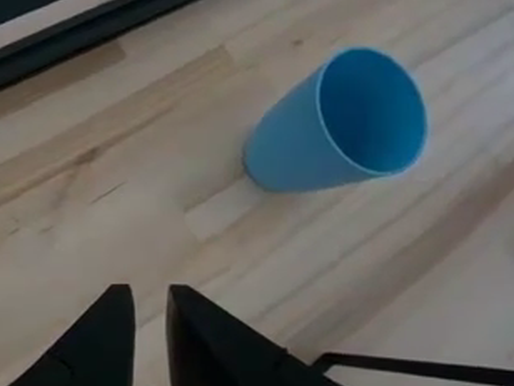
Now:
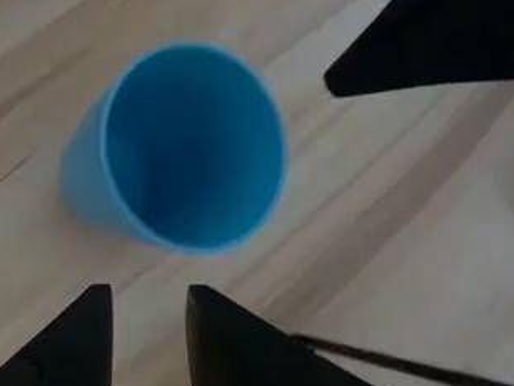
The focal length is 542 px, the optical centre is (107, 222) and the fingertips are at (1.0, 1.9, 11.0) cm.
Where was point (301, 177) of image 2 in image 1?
[330, 226]
